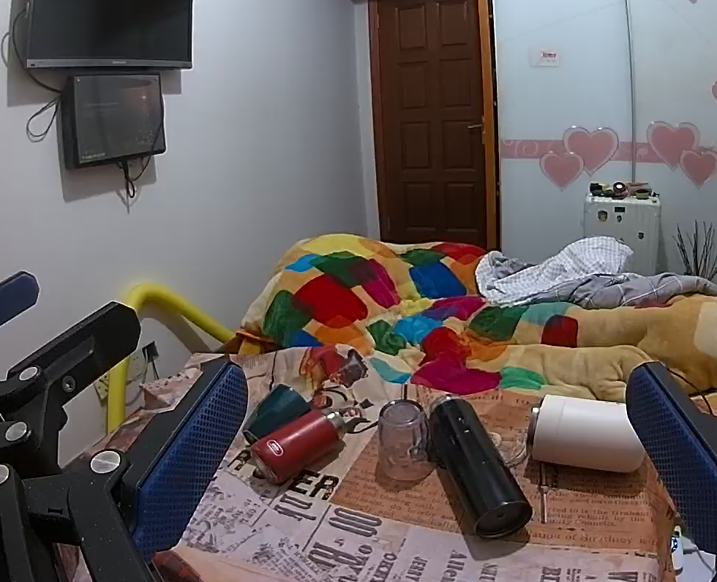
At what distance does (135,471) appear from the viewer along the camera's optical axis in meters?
0.078

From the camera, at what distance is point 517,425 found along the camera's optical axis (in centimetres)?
68.3

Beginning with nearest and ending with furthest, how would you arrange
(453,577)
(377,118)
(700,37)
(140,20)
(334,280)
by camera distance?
(453,577), (334,280), (140,20), (700,37), (377,118)

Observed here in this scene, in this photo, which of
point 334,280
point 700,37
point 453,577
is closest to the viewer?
point 453,577

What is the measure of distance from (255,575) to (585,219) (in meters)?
1.884

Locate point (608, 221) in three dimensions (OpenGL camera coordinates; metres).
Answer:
(1.079, 0.286, -1.734)

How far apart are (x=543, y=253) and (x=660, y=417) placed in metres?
2.344

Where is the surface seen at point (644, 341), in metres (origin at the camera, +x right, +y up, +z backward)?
(0.538, -0.112, -0.739)

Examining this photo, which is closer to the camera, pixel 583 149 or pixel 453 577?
pixel 453 577

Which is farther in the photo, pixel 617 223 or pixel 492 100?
pixel 492 100

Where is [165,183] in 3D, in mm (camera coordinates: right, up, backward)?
(-752, 387, -1593)

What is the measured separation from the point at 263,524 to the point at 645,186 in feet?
6.658

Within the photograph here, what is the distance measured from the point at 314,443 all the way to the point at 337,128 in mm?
2538

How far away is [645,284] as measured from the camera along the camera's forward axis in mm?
855

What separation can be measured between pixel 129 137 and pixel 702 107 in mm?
2486

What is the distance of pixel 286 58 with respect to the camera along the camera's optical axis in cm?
217.9

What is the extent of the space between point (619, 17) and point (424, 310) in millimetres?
1805

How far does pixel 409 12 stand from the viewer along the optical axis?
8.648 ft

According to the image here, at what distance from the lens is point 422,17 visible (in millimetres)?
2607

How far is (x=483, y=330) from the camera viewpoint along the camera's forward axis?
1.002 metres

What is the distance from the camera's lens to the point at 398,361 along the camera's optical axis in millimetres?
975

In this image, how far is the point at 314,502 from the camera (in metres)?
0.504
